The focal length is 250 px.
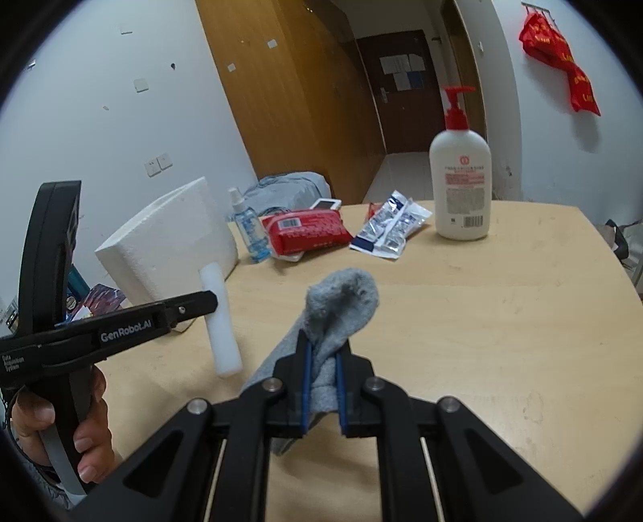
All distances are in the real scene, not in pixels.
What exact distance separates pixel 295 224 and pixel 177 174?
1.236 meters

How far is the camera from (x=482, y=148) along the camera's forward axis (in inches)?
8.29

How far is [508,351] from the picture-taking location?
16.3 centimetres

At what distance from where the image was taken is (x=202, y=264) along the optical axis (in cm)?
33.8

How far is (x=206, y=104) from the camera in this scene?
4.038 ft

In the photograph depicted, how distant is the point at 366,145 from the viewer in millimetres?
2512

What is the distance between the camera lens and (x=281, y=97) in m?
1.295

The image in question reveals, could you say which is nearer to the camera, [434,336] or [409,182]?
[434,336]

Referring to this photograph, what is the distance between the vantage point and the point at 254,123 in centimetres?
147.8

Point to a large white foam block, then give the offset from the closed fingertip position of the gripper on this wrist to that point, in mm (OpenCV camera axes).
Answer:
[169, 245], offset (-206, -74, 154)

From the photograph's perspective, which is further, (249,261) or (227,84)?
(227,84)

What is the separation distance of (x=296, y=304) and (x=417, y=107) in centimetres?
391.4

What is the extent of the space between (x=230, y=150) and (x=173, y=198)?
1.510m

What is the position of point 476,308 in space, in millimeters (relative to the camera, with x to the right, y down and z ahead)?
(154, 36, 210)

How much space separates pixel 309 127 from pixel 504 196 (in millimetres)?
1470

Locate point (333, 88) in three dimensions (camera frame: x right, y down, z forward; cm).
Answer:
(9.4, -158.2, 166.7)

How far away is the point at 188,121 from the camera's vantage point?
114.0cm

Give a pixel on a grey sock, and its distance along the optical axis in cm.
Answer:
(341, 308), 10.7 cm

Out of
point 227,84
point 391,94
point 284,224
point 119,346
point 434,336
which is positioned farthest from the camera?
point 391,94
